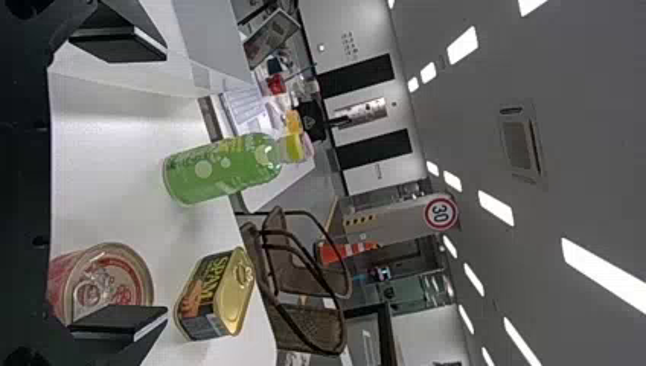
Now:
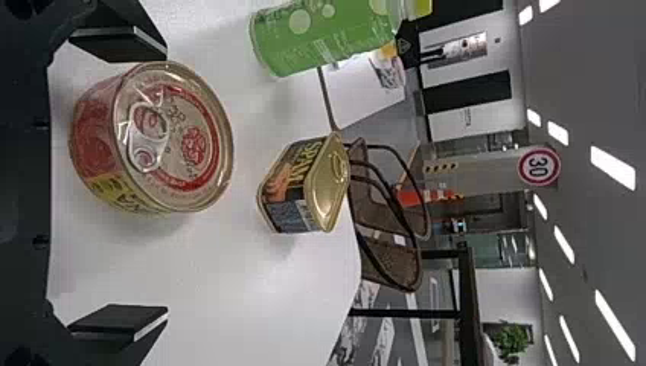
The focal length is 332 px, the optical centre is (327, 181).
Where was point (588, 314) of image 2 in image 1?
[503, 342]
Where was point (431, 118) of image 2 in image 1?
[346, 173]
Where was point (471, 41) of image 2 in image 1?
[373, 105]
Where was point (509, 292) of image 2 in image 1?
[436, 330]
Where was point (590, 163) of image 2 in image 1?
[479, 206]
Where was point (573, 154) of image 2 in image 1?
[466, 199]
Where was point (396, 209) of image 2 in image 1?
[317, 273]
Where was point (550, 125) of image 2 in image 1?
[446, 175]
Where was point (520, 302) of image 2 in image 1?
[447, 339]
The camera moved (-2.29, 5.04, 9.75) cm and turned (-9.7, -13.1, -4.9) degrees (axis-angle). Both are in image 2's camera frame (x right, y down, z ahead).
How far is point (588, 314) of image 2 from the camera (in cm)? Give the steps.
In image 1: (503, 342)
Lens distortion: small
Corrected for the turn = (503, 342) rotated by (9.7, 13.1, 4.9) degrees = (582, 315)
Shift in x = 582 − 588 = -6 px, too small to triangulate
Estimated depth ≈ 488.0 cm
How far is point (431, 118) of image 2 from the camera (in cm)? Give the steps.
In image 1: (346, 173)
Lens distortion: small
Corrected for the turn = (346, 173) rotated by (9.7, 13.1, 4.9) degrees = (429, 119)
Shift in x = 429 − 431 = -2 px, too small to triangulate
Estimated depth ≈ 761.9 cm
